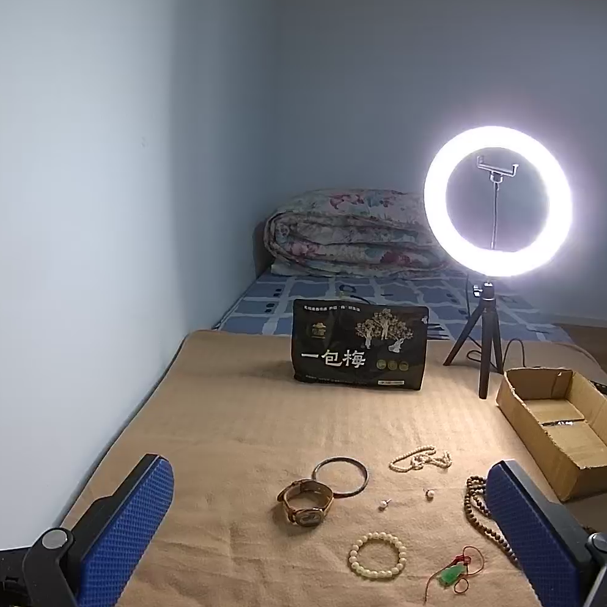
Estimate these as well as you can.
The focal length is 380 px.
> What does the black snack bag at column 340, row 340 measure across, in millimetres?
141 mm.
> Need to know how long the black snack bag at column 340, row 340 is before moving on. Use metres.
0.234 m.
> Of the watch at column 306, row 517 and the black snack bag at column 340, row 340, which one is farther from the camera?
The black snack bag.
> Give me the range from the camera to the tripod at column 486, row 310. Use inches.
25.2 in.
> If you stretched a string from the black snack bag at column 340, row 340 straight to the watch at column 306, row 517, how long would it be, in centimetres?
33.6 cm.
